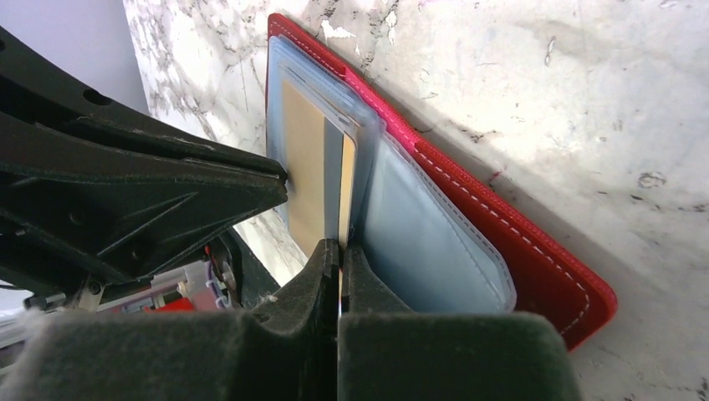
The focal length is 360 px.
1. How much distance separates the camera from point (x=556, y=296), in millimetres? No need to be exact.
~84 millimetres
2. camera to point (x=303, y=76) distance pls
Use millimetres. No need to be exact.
~138 millimetres
3. Can you see whether point (x=242, y=38) or point (x=472, y=276) is farther from the camera?
point (x=242, y=38)
4. How far off is point (x=488, y=170) from whoever took this picture, in millimetres? No need to be exact.
~95 millimetres
5. Estimate the camera's range to point (x=428, y=251). Use millimetres. No need to be exact.
~108 millimetres
6. If I'm looking through this camera, how far away is point (x=492, y=159), in millimetres? No need to be exact.
~94 millimetres
7. How much is the distance from point (x=303, y=76) to point (x=556, y=296), in millimetres? No need to be exact.
~111 millimetres
